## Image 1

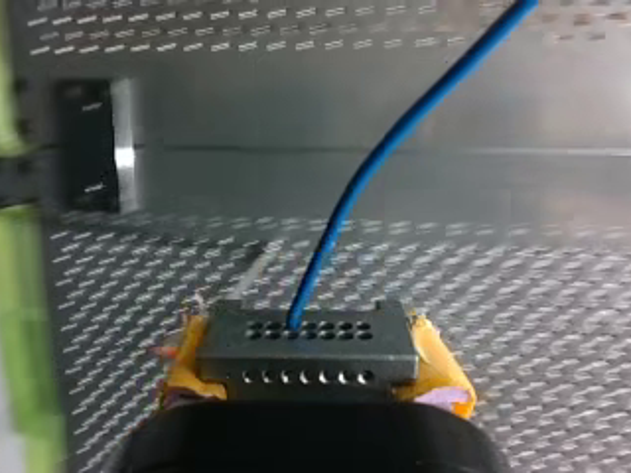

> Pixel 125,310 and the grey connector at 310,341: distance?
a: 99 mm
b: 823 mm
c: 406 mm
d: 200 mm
c
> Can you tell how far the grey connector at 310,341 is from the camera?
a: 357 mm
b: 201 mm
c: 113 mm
c
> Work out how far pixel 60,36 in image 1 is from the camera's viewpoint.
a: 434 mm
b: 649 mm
a
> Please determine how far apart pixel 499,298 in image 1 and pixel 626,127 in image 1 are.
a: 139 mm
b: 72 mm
a
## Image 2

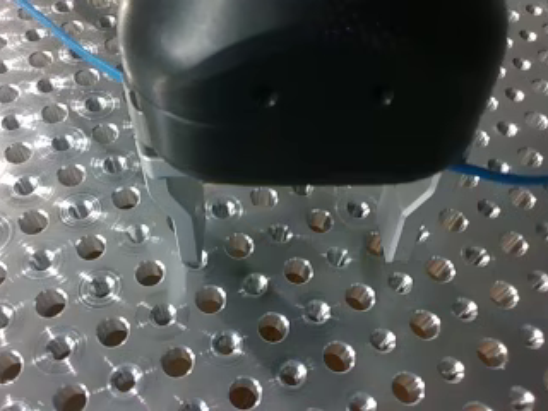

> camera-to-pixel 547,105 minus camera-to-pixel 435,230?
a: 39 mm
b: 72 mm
a
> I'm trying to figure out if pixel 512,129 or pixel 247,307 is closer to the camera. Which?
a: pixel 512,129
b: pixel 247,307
b
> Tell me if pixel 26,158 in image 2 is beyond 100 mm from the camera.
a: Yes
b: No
a
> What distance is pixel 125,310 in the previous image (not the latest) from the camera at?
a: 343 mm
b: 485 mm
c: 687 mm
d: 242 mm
b
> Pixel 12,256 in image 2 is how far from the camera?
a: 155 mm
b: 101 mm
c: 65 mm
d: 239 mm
a
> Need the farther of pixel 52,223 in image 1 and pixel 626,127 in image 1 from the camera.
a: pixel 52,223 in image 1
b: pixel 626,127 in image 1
a
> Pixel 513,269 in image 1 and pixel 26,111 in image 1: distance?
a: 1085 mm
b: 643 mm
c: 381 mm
c
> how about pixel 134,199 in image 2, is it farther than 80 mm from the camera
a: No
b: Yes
b
